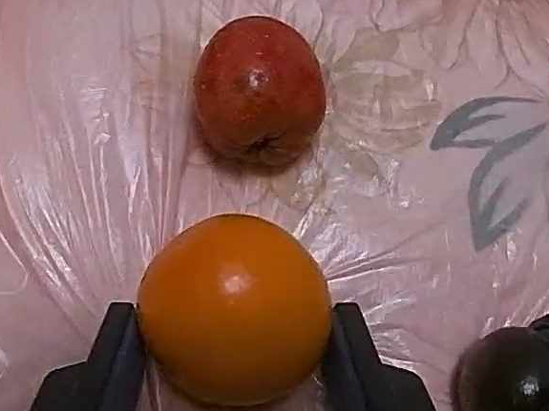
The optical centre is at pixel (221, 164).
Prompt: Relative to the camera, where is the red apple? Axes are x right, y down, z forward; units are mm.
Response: 7, -17, 125

